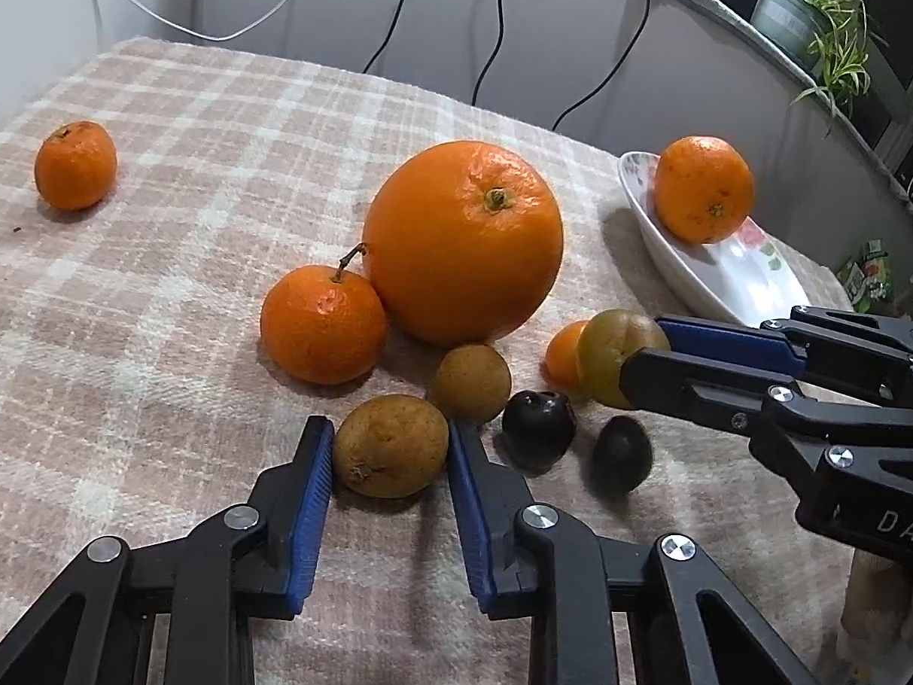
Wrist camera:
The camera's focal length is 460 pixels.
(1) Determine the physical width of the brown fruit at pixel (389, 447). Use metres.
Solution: 0.028
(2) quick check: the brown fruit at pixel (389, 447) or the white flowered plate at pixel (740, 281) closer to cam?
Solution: brown fruit
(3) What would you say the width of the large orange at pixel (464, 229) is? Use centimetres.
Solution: 5.8
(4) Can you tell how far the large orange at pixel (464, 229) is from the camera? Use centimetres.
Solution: 11.7
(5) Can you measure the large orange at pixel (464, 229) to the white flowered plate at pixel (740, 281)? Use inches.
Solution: 10.7
